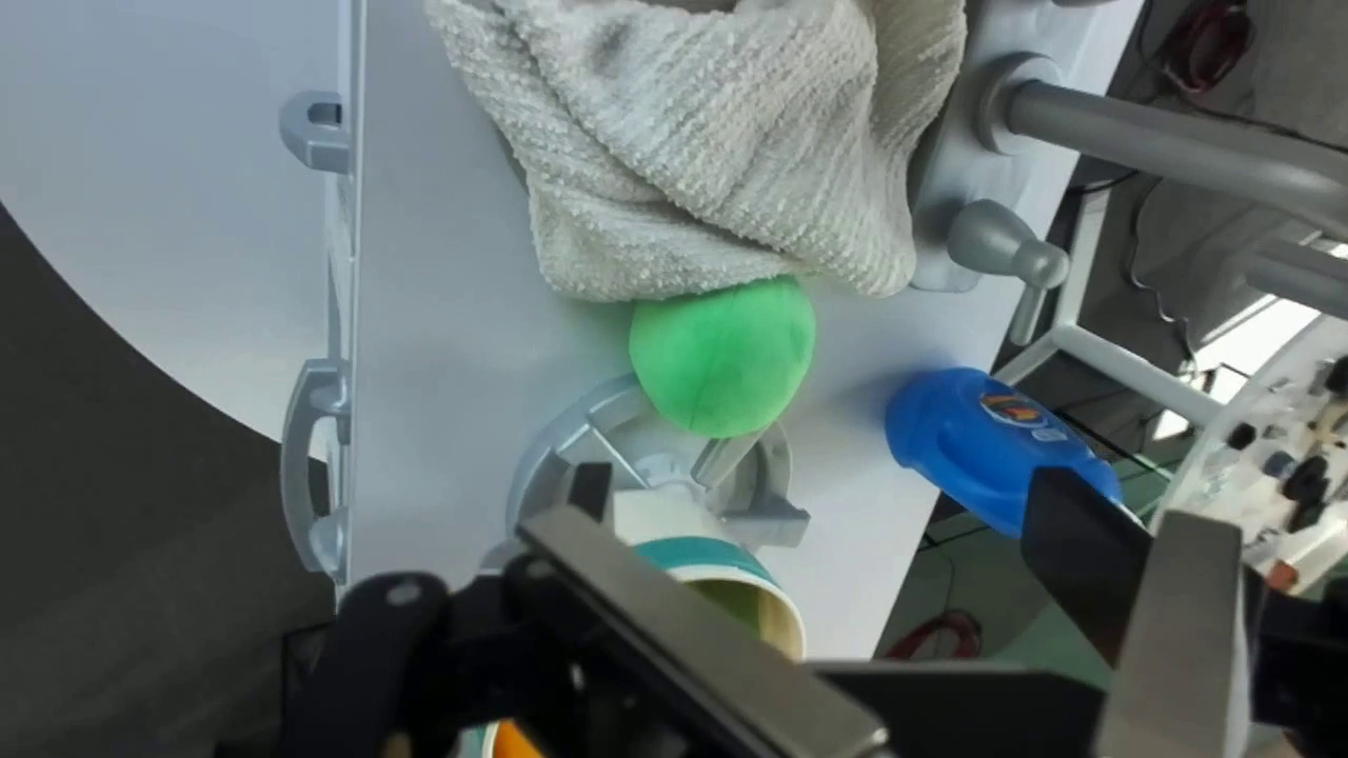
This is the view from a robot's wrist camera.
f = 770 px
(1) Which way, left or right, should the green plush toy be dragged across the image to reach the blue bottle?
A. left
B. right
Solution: B
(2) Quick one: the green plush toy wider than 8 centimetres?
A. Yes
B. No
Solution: B
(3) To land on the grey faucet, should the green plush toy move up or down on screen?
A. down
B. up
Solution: B
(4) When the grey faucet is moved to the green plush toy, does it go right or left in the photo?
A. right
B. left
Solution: B
